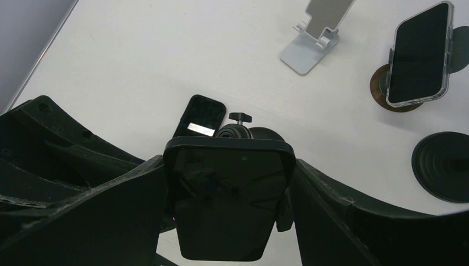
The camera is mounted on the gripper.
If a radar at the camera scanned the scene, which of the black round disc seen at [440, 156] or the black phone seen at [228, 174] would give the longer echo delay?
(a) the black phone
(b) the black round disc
(b) the black round disc
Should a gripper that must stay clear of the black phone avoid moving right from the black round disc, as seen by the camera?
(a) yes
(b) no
(b) no
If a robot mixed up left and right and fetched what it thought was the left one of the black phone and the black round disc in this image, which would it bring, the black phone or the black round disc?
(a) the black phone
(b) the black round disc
(b) the black round disc
